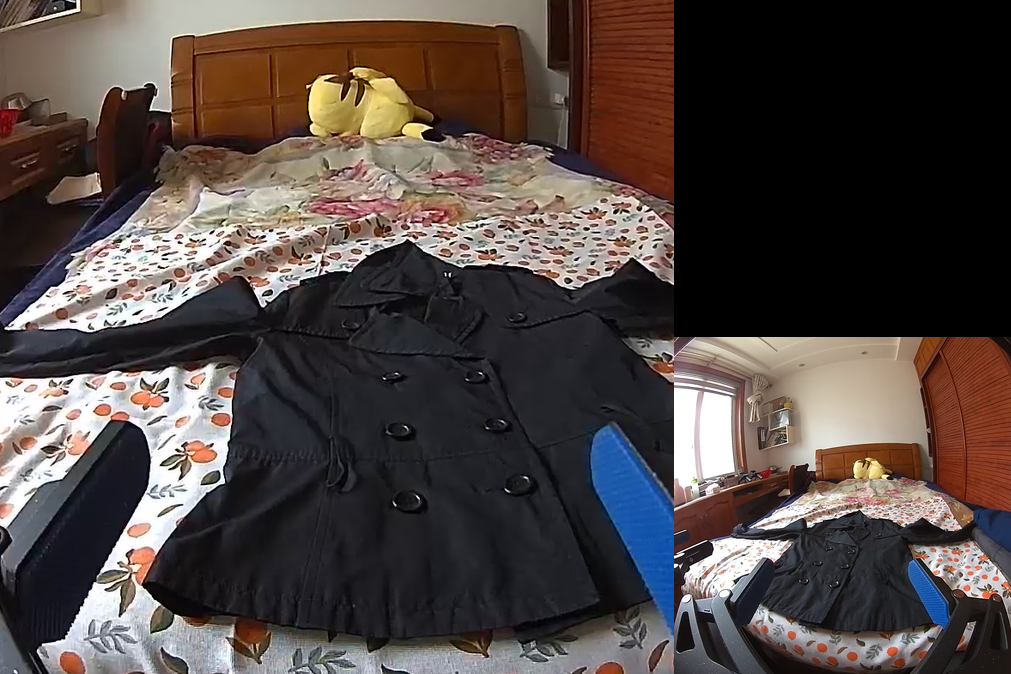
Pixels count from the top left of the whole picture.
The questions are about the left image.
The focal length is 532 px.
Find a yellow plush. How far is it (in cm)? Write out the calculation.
Position in the image: (365, 107)
Opposite edges: (307, 103), (416, 103)
Apparent span = 416 - 307 = 109 px
Real span: about 38.2 cm
Distance = focal length * real span / apparent span = 532 * 38.2 / 109 = 186.4 cm
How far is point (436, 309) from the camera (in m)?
0.691
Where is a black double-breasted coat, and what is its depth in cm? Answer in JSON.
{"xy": [409, 434], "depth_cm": 45.8}
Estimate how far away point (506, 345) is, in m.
0.609
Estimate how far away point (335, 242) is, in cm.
97.3
